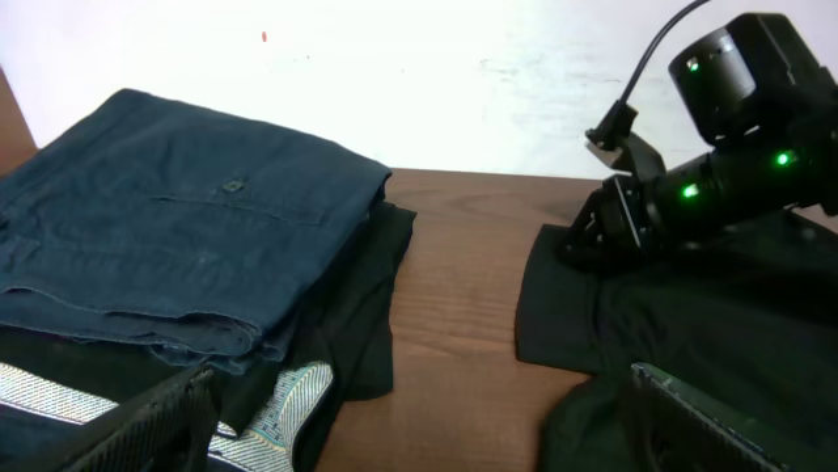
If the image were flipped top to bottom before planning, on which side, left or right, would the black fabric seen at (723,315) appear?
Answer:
right
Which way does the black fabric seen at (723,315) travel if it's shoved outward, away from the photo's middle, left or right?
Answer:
right
